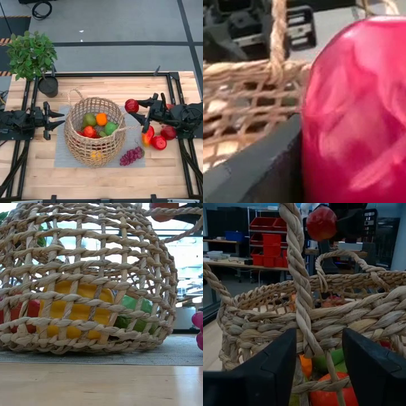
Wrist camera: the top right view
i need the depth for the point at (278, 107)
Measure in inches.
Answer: ~15.6 in
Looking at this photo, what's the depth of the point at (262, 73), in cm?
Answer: ~38.5 cm
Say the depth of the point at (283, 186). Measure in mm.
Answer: ~85 mm
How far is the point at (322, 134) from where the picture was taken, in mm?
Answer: ~88 mm
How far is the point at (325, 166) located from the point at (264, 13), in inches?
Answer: ~17.0 in
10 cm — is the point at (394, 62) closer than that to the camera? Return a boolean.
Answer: true
